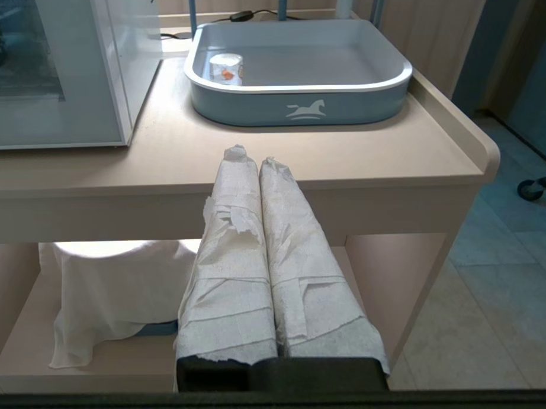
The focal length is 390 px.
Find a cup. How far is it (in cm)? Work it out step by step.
Pixel: (225, 67)
Edges: (209, 69), (242, 69)
Span in the image = 242 − 209 = 33 px
Actual span ≈ 5.0 cm
Depth = focal length × actual span ÷ span in the image = 390 × 5.0 ÷ 33 = 59.1 cm
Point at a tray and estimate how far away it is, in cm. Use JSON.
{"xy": [306, 106], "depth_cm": 54.0}
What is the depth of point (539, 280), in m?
1.370
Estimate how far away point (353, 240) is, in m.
0.952
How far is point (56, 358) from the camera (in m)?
0.810
